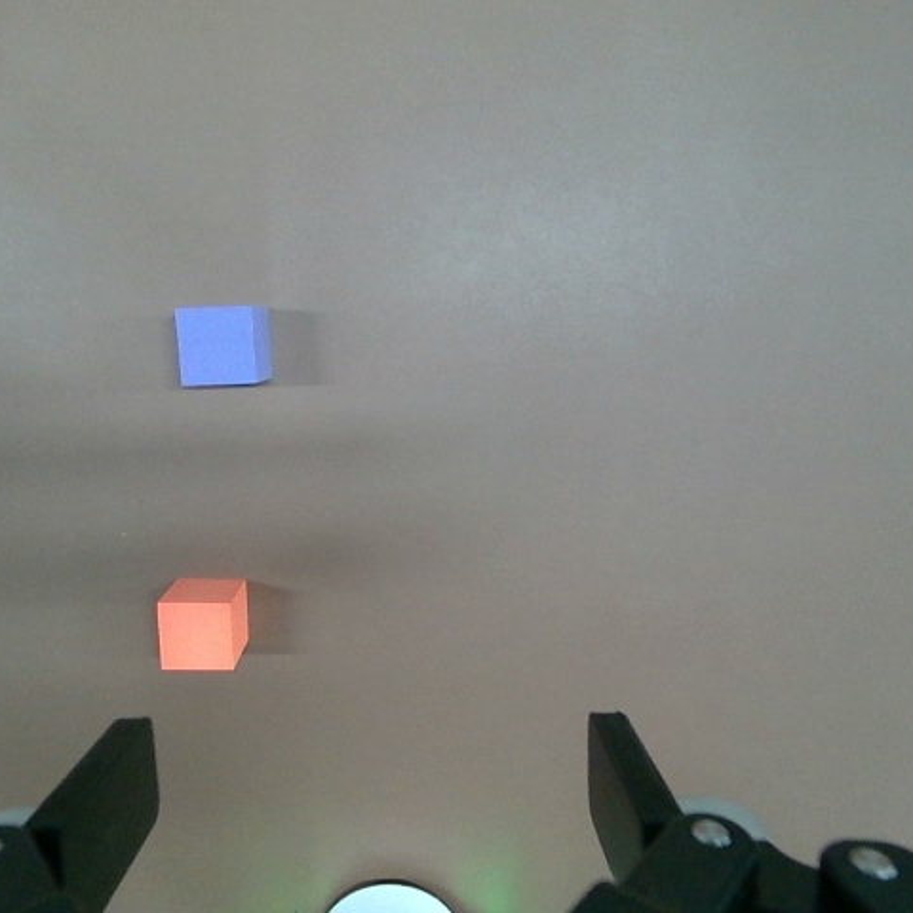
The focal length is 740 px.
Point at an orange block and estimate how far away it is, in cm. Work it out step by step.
Location: (202, 613)
Opposite edges: (203, 579), (203, 670)
Apparent size = 670 - 579 = 91 px
True size ~ 7.9 cm
Distance = focal length * true size / apparent size = 740 * 7.9 / 91 = 64.2 cm
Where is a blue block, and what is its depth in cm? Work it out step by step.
Location: (223, 341)
Opposite edges: (222, 307), (225, 385)
Apparent size = sqrt((225 - 222)**2 + (385 - 307)**2) = 78 px
True size ~ 6.0 cm
Distance = focal length * true size / apparent size = 740 * 6.0 / 78 = 56.9 cm
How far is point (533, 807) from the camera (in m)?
0.711
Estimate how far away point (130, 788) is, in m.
0.137
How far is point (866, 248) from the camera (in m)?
0.607
